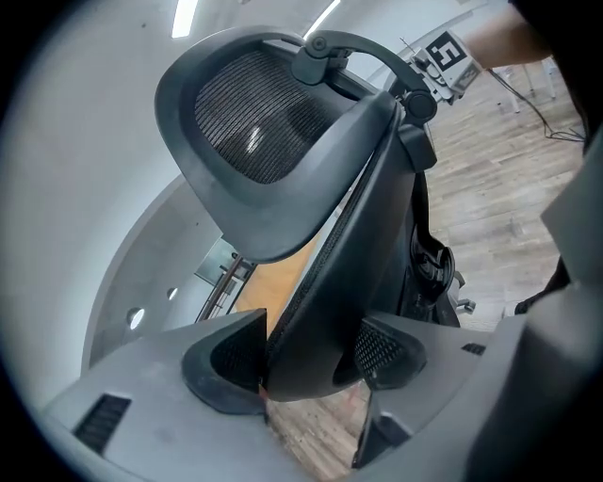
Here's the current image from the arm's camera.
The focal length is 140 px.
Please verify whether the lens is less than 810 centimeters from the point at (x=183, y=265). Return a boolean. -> True
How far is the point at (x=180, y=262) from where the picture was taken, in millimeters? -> That's 5074 millimeters.
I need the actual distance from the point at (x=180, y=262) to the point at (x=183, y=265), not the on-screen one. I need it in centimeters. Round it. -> ~34 centimeters
